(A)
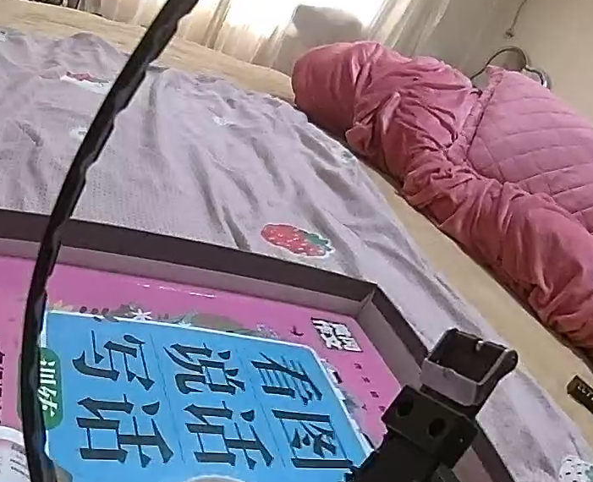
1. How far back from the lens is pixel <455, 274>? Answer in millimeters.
706
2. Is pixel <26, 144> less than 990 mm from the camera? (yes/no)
Yes.
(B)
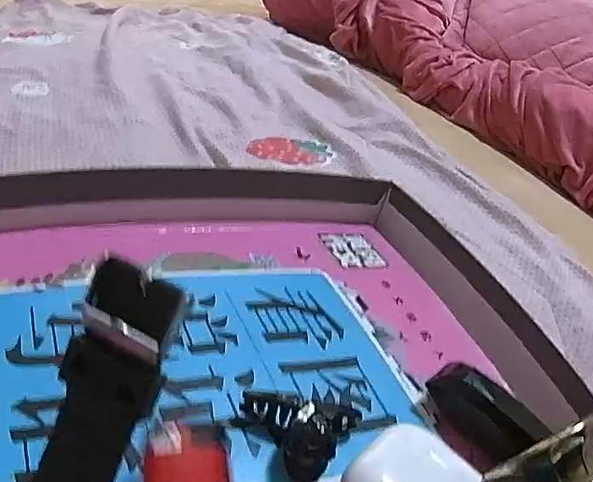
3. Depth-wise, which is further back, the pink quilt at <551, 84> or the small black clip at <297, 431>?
pink quilt
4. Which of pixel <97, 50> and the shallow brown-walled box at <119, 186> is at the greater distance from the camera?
pixel <97, 50>
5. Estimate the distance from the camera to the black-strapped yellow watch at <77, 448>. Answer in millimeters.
94
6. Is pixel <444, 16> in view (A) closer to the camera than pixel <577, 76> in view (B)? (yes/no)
No.
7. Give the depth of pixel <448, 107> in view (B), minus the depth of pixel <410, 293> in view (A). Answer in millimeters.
274
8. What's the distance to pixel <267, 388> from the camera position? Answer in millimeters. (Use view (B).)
183
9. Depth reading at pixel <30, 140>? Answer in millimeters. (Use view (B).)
328
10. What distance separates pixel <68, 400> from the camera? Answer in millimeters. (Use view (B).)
95
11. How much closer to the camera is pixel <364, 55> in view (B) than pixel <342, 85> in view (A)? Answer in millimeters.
193
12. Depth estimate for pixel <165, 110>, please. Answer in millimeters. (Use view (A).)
667
